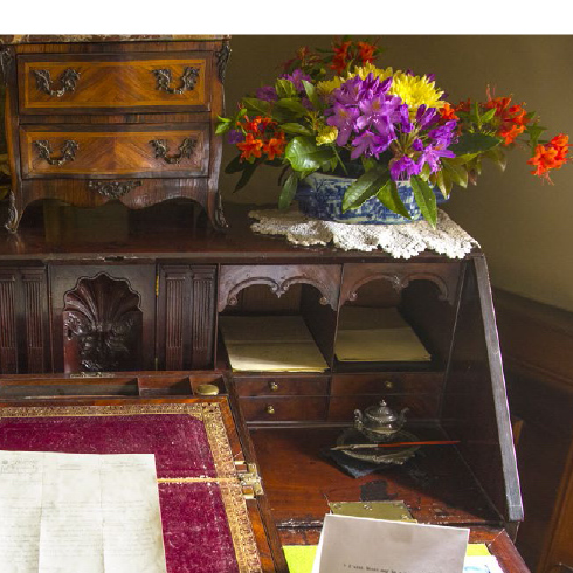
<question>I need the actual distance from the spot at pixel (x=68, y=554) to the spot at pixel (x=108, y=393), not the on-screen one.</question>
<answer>0.3m.</answer>
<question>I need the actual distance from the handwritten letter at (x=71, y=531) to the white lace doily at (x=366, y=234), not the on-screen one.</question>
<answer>0.5m.</answer>
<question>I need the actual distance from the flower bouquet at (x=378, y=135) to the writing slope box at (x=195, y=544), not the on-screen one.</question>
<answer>0.5m.</answer>
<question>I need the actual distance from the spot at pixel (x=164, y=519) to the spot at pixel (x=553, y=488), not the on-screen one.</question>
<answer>0.6m.</answer>
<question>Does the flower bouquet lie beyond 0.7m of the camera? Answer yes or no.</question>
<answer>Yes.</answer>
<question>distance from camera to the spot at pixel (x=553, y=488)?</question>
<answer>1.6m.</answer>
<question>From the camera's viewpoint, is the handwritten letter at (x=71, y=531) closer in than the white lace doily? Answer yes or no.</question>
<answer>Yes.</answer>
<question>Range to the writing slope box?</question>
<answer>1.2m.</answer>
